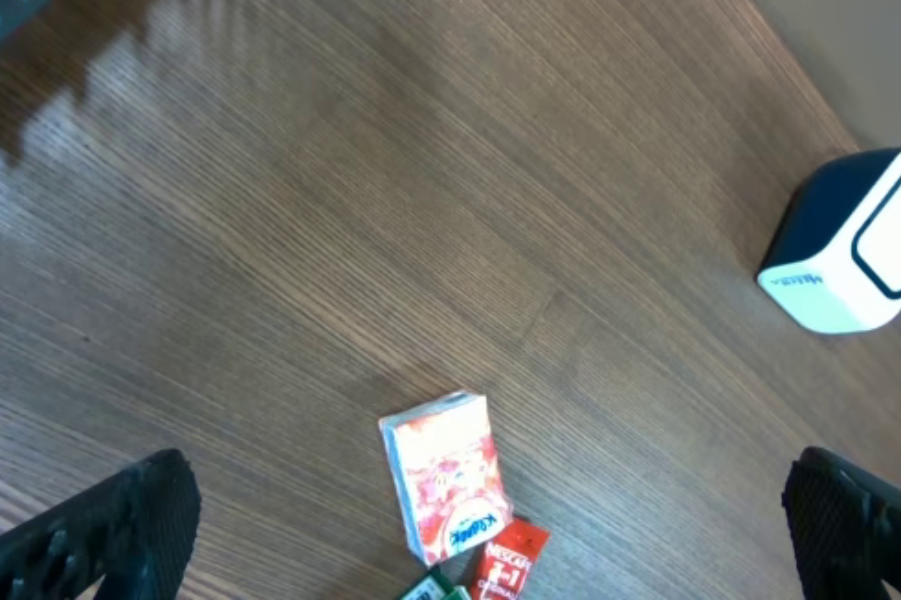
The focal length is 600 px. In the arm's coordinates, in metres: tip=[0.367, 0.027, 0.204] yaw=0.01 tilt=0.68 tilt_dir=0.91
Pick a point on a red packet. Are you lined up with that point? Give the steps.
Red packet: at (512, 553)
Spot straight below the gripper: (289, 362)
Offset right in the picture ≈ 0.123 m
Offset up in the picture ≈ -0.111 m
Picture right, in the arm's axes = (cos(yaw), sin(yaw)) = (cos(0.01), sin(0.01)) = (1.000, 0.010)
Picture up, in the arm's axes = (-sin(yaw), cos(yaw)) = (-0.010, 1.000)
Move = offset right * picture right + offset up * picture up = 0.123 * (1.000, 0.010) + (-0.111) * (-0.010, 1.000) = (0.124, -0.110) m
Goal = tip + move = (0.367, 0.027) + (0.124, -0.110) = (0.491, -0.083) m
Distance to move = sqrt(0.124^2 + (-0.110)^2) = 0.166 m
Lined up (within 0.02 m)? 0.166 >= 0.02, so no
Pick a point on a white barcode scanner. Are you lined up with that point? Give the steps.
White barcode scanner: at (879, 211)
Spot straight below the gripper: (289, 362)
Offset right in the picture ≈ 0.358 m
Offset up in the picture ≈ 0.093 m
Picture right, in the arm's axes = (cos(yaw), sin(yaw)) = (cos(0.01), sin(0.01)) = (1.000, 0.010)
Picture up, in the arm's axes = (-sin(yaw), cos(yaw)) = (-0.010, 1.000)
Move = offset right * picture right + offset up * picture up = 0.358 * (1.000, 0.010) + 0.093 * (-0.010, 1.000) = (0.357, 0.097) m
Goal = tip + move = (0.367, 0.027) + (0.357, 0.097) = (0.724, 0.124) m
Distance to move = sqrt(0.357^2 + 0.097^2) = 0.370 m
Lined up (within 0.02 m)? 0.370 >= 0.02, so no
